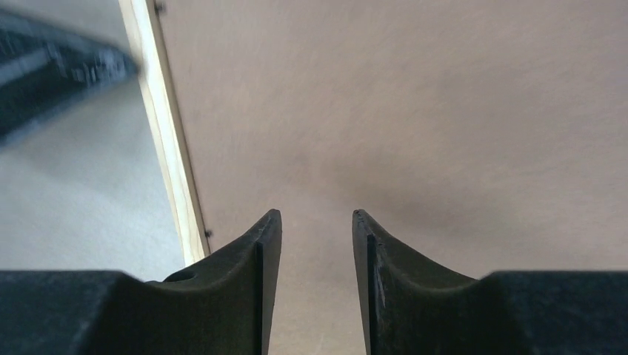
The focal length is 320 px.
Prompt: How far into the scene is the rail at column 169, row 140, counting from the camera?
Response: The depth is 0.201 m.

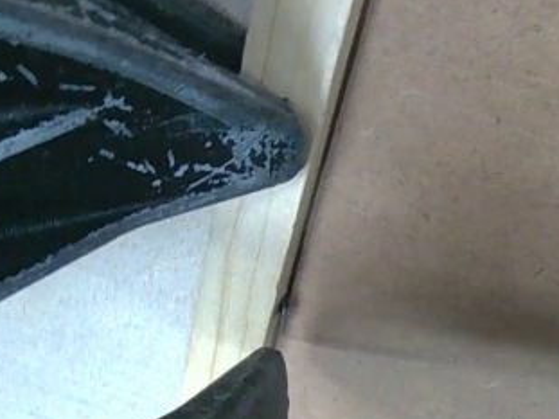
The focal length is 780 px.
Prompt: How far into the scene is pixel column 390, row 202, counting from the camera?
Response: The depth is 0.143 m.

